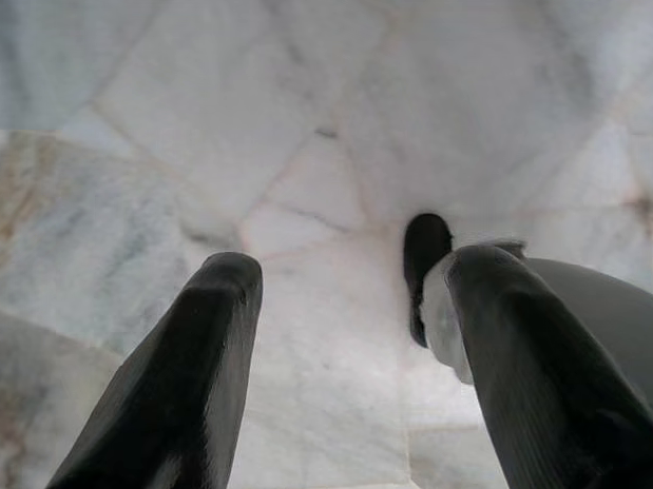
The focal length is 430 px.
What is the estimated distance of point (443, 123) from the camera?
23.72 inches

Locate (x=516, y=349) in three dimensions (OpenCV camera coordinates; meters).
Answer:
(0.032, 0.017, 0.071)

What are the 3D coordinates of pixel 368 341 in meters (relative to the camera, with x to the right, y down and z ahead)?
(0.063, 0.145, 0.635)

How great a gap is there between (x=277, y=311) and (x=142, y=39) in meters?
0.459

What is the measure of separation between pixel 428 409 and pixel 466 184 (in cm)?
33.3

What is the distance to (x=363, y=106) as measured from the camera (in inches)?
24.16

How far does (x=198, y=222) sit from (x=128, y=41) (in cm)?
29.6

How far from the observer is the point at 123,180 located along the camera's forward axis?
0.664m

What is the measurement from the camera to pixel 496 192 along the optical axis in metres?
0.602

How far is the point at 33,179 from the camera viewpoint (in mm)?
684

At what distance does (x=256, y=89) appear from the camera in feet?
2.069

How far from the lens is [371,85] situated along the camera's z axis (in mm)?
610

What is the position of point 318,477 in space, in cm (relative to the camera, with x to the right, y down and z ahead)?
(-1.3, 36.3, 66.1)

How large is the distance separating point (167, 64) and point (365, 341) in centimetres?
51.1

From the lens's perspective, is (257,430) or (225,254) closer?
(225,254)

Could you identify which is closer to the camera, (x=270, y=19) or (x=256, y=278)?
(x=256, y=278)

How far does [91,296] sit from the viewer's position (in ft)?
2.231

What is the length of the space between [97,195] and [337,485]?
0.585m

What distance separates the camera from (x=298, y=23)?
2.024 feet

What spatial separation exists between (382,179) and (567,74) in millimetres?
287

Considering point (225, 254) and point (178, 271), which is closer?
point (225, 254)
